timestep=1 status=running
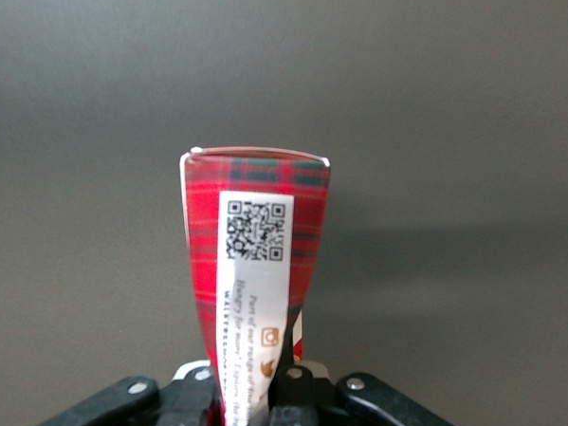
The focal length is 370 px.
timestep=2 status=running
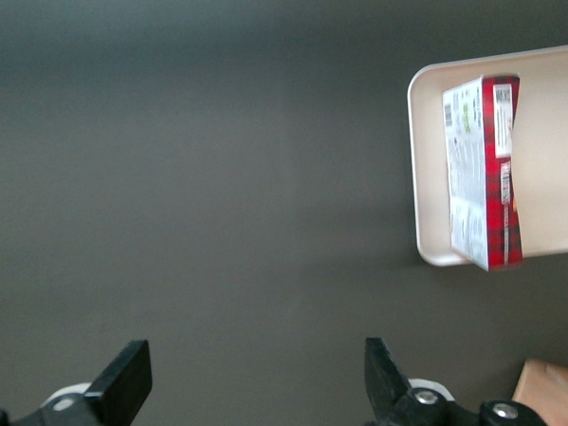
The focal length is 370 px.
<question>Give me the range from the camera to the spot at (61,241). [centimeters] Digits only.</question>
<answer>53.8</answer>
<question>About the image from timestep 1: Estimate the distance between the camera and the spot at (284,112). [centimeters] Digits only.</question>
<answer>23.6</answer>
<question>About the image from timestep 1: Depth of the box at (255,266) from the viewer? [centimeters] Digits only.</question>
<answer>9.0</answer>
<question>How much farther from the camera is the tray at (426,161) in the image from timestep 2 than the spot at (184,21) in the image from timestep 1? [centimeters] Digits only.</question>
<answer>26.5</answer>
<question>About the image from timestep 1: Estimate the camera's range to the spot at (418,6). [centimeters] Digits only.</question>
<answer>23.7</answer>
